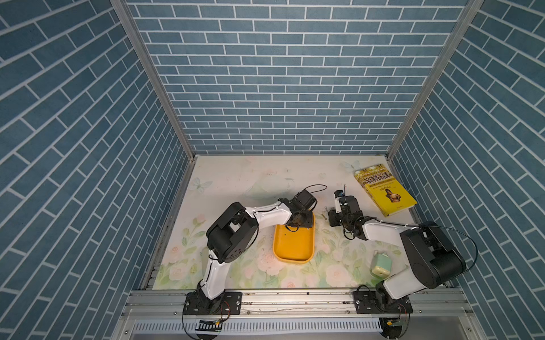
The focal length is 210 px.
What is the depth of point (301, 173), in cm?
114.6
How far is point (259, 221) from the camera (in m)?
0.542
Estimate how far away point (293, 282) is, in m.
0.801
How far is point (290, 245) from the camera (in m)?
0.886
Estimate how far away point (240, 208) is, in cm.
54.2
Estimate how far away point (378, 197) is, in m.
1.013
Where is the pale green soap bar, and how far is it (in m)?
(382, 268), 0.765 m
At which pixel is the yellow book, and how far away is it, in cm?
(391, 198), 101.1 cm
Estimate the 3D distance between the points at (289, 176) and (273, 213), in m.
0.548
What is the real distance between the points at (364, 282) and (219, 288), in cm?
53.6
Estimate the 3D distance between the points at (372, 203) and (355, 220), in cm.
33.9
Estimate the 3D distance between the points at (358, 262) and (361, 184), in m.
0.399
